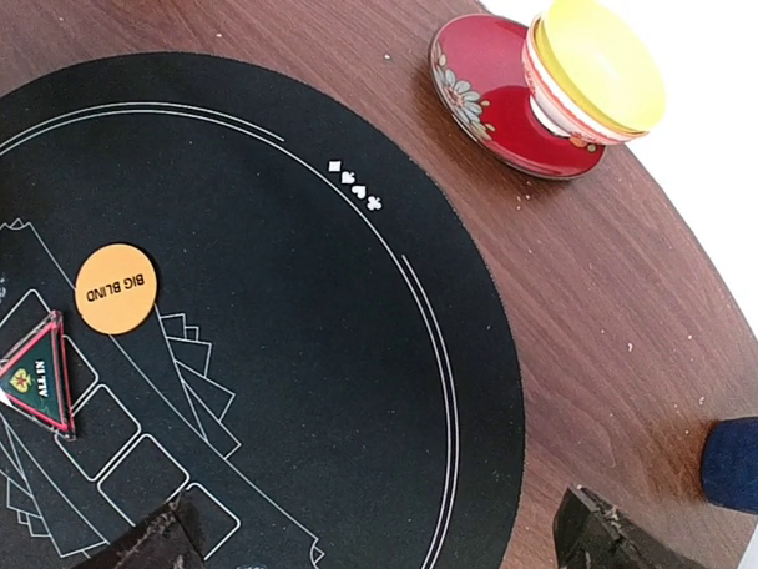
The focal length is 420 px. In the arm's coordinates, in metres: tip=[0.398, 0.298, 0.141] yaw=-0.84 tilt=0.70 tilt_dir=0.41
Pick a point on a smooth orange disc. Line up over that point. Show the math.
Smooth orange disc: at (116, 287)
Going straight down, the gripper lands at: (322, 459)
Offset right in the picture ≈ -0.114 m
Offset up in the picture ≈ 0.086 m
Picture right, in the arm's axes = (cos(yaw), sin(yaw)) = (cos(-0.84), sin(-0.84)) = (0.667, -0.745)
Picture up, in the arm's axes = (-sin(yaw), cos(yaw)) = (0.745, 0.667)
Move = offset right × picture right + offset up × picture up = -0.114 × (0.667, -0.745) + 0.086 × (0.745, 0.667) = (-0.012, 0.142) m
Target = tip + move = (0.398, 0.298) + (-0.012, 0.142) = (0.386, 0.440) m
Length of the move = √((-0.012)² + 0.142²) = 0.143 m
Lined up to begin with (within 0.02 m)? 0.143 ≥ 0.02, so no
